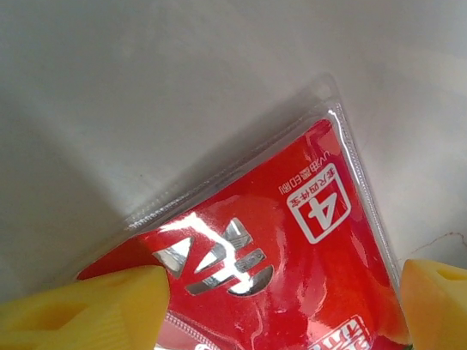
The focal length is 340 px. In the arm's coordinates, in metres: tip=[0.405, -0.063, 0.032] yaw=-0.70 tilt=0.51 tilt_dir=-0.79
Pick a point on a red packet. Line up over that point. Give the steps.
Red packet: at (273, 262)
Going straight down, the gripper lands at: (271, 263)
Error right in the image ≈ 0.001 m
Error up in the image ≈ 0.000 m
Image right, in the arm's axes = (cos(yaw), sin(yaw)) = (cos(-0.70), sin(-0.70)) = (0.765, -0.644)
Image up, in the arm's axes = (-sin(yaw), cos(yaw)) = (0.644, 0.765)
Move = error right × image right + error up × image up = 0.001 × (0.765, -0.644) + 0.000 × (0.644, 0.765) = (0.001, -0.001) m
Goal = tip + move = (0.405, -0.063) + (0.001, -0.001) = (0.406, -0.064) m
Length of the move = √(0.001² + (-0.001)²) = 0.001 m
Lined up already (within 0.02 m)? 0.001 < 0.02, so yes
